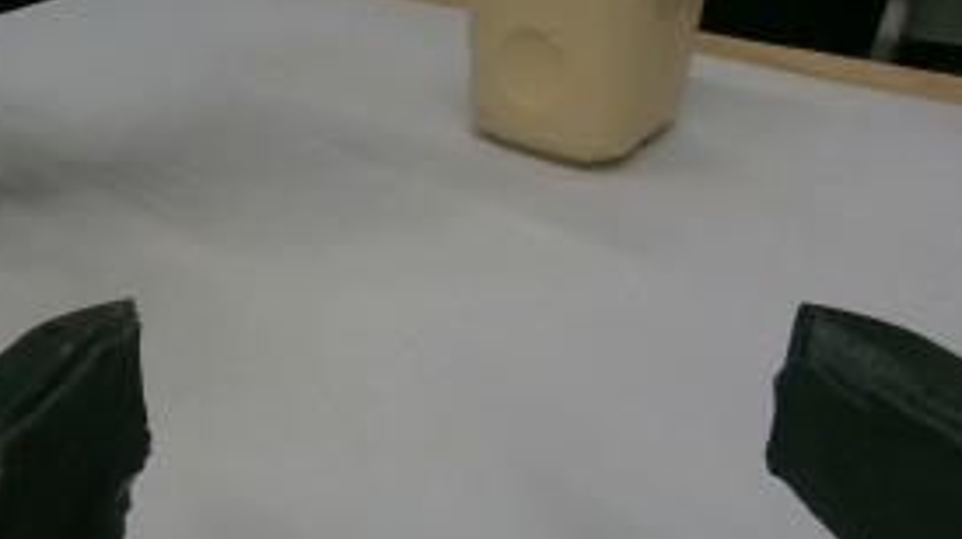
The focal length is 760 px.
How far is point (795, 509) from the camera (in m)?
0.187
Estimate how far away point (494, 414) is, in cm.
21.8
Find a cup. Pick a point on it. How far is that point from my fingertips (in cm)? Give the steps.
Where the fingertips would meet: at (440, 344), depth ≈ 11.2 cm
Cup: at (585, 15), depth ≈ 28.8 cm
Ahead = object depth − fingertip depth = 28.8 − 11.2 = 17.6 cm
Right of the fingertips ≈ 6.9 cm
Down from the fingertips ≈ -11.5 cm
Straight-line distance = √(ahead² + right² + down²) = √(17.6² + 6.9² + (-11.5)²) = 22.1 cm
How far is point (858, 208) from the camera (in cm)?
29.4
